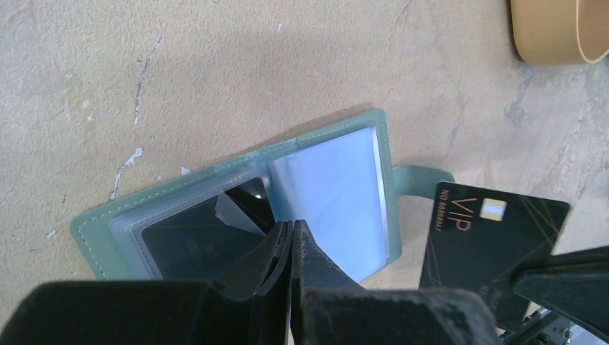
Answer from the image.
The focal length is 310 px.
[request] How far from the camera would you say point (93, 119) is (inches)? Roughly is fine.
[reply] 5
[request] How far from the camera would you say point (236, 110) is (inches)? Roughly is fine.
[reply] 6
[request] How far from the camera would you say point (116, 244) is (inches)? Roughly is fine.
[reply] 5
[request] How far from the camera would you say point (71, 169) is (inches)? Roughly is fine.
[reply] 5
